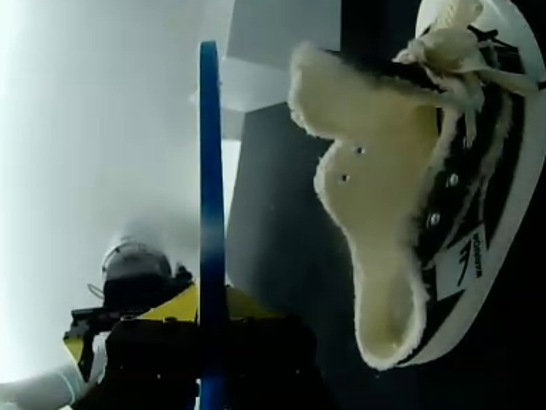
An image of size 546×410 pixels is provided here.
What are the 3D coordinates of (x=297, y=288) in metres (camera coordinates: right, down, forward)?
(0.034, 0.111, 0.389)

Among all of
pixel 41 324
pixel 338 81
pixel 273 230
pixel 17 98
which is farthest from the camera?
pixel 41 324

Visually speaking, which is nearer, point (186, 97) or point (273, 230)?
point (273, 230)

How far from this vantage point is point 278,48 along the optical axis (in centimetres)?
30.5

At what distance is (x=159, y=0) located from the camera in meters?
1.188

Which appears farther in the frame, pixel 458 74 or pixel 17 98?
pixel 17 98

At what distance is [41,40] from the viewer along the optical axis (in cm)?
100.9

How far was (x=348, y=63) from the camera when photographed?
0.091 m

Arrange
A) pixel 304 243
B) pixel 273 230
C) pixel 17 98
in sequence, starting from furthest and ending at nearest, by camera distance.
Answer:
pixel 17 98, pixel 273 230, pixel 304 243

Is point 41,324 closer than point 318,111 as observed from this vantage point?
No

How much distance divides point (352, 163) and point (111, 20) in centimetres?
154.6

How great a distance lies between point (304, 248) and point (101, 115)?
129.7 cm

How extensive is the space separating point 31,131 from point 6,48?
0.514 meters

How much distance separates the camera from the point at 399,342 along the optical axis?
0.564ft

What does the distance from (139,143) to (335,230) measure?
1.272 m

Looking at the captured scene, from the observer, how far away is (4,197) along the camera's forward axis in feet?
3.611

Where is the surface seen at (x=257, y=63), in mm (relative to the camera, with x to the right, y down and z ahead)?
(-12, -153, 300)

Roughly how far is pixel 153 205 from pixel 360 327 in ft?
4.573

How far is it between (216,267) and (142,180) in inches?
56.25

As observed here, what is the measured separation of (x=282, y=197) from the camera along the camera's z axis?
0.462m

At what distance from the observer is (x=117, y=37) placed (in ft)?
3.814

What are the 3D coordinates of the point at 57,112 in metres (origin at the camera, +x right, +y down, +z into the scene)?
(-1.037, -0.447, 1.137)

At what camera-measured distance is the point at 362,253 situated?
185mm
